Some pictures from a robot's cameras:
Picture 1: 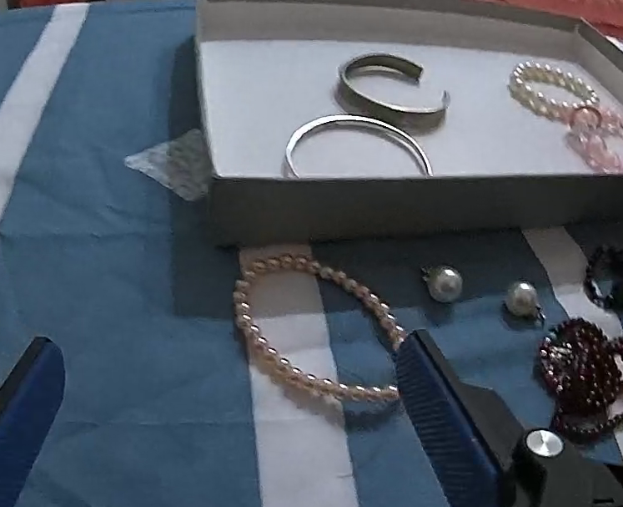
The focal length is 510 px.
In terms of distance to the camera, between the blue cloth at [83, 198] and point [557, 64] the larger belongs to point [557, 64].
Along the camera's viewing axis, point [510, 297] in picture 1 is 18.7 cm out.
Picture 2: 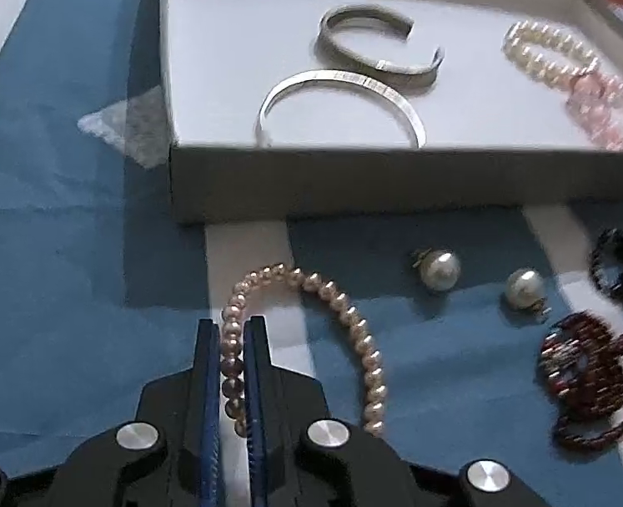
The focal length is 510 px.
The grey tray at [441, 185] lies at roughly 17.3 cm from the camera.
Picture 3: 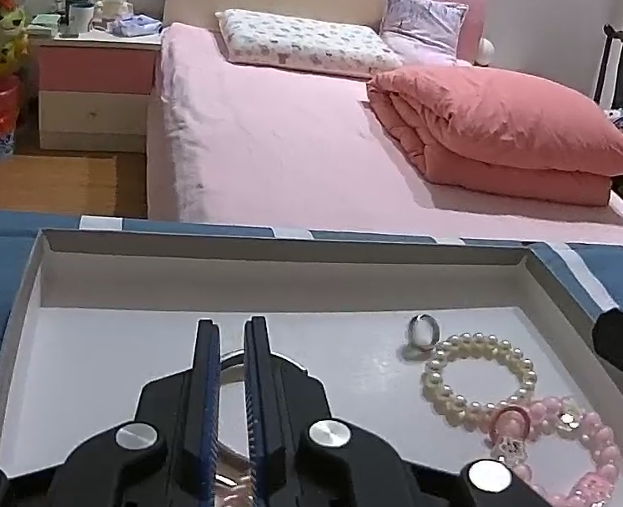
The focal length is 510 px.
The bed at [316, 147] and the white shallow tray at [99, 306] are 102.4 cm apart.
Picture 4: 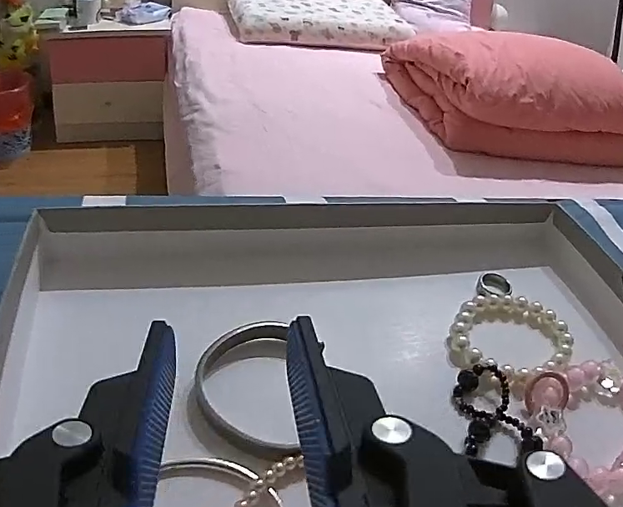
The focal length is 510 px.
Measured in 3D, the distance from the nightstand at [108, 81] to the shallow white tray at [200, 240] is 165.9 cm.
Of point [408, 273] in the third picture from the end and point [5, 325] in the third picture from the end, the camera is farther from point [408, 273] in the third picture from the end.
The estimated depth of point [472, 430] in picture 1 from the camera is 8.2 cm.
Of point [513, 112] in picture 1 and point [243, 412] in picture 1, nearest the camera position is point [243, 412] in picture 1.
